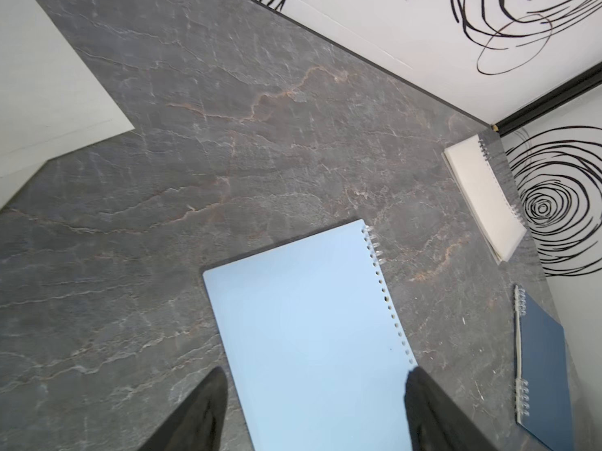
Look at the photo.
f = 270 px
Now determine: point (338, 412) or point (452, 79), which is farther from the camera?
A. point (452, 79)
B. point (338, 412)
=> A
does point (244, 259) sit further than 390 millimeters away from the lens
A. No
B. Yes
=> A
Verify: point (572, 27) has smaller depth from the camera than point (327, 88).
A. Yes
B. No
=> B
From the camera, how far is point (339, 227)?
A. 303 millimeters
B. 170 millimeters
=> A
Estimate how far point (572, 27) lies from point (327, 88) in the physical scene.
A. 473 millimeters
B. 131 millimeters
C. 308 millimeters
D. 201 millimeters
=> A
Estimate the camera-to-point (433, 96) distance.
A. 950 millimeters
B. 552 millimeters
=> B
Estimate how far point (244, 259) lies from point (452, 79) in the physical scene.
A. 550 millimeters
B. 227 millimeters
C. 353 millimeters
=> A
